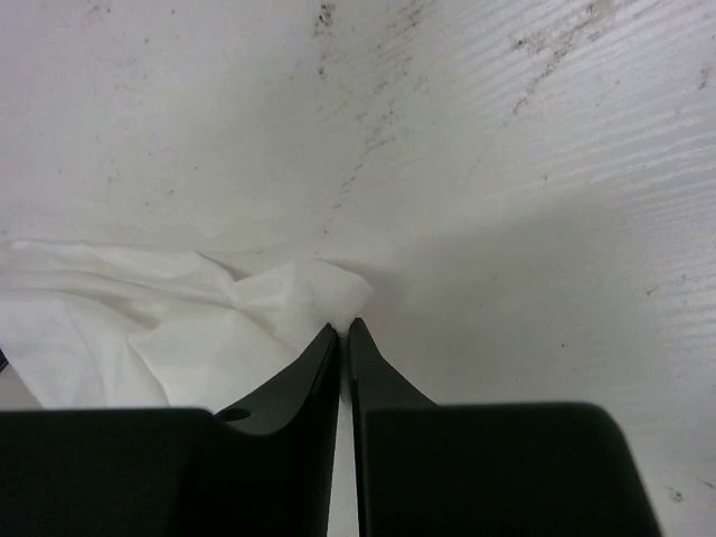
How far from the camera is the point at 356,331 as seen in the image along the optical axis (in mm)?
131

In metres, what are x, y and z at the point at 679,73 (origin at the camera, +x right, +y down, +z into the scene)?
(0.088, -0.055, 0.119)

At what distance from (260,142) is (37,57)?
0.450ft

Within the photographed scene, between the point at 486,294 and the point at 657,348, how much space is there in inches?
2.19

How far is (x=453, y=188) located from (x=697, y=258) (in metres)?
0.076

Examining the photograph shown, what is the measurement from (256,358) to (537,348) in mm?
118

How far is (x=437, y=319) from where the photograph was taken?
0.167 metres

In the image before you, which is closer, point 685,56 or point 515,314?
point 685,56

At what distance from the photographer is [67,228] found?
242mm

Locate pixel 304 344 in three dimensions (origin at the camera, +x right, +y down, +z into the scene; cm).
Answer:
(-2.3, 3.0, 18.6)

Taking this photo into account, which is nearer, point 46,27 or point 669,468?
point 669,468

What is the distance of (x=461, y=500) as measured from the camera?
30 mm

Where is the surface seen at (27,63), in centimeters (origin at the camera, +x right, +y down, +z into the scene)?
(-16.8, -10.6, 22.0)

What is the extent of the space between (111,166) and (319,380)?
0.183 meters

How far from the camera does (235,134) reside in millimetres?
182

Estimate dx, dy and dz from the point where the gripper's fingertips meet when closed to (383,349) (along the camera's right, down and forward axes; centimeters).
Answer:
(1.4, 1.2, 3.1)

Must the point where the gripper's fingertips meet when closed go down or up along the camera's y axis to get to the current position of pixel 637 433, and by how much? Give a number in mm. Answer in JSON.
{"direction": "down", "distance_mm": 36}

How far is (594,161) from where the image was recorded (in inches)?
5.23

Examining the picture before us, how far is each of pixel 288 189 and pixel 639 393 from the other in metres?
0.147

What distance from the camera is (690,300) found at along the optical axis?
132 mm

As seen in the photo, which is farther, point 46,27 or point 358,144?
point 46,27

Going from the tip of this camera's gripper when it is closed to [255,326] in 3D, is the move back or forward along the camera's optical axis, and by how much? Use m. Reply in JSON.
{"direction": "forward", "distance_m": 0.047}

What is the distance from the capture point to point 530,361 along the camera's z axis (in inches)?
6.18

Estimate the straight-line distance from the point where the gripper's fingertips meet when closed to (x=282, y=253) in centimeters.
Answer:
5.5

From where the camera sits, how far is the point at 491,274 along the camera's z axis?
6.08 inches

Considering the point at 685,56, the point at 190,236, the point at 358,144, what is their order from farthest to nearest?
the point at 190,236, the point at 358,144, the point at 685,56

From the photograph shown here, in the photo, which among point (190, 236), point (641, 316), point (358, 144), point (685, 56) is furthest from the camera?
point (190, 236)
